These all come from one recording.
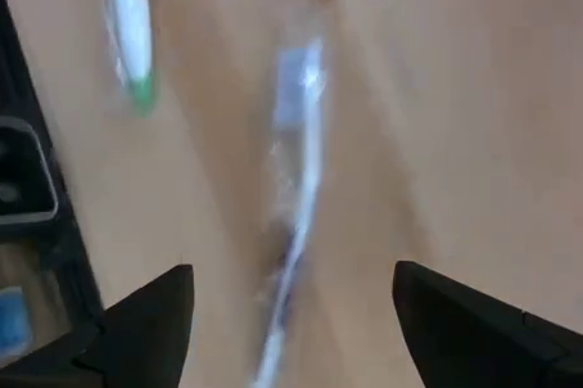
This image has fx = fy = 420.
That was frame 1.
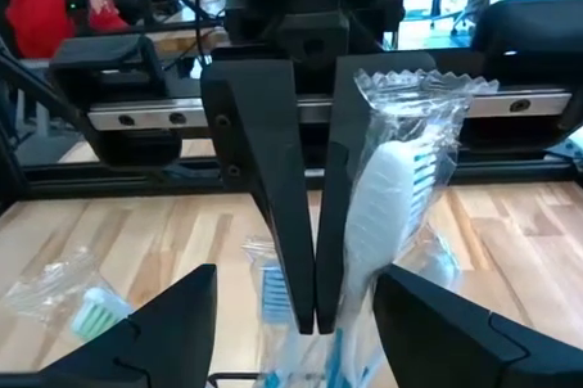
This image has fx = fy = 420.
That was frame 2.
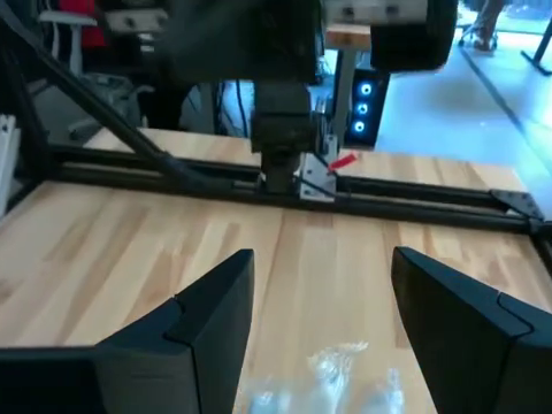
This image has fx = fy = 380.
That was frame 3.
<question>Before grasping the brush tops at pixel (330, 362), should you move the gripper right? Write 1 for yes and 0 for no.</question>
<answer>1</answer>
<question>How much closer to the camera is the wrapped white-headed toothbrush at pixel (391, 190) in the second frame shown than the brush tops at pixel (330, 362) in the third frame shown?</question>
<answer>274 mm</answer>
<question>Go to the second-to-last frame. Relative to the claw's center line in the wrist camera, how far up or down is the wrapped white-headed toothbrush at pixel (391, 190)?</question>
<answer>up 28 mm</answer>
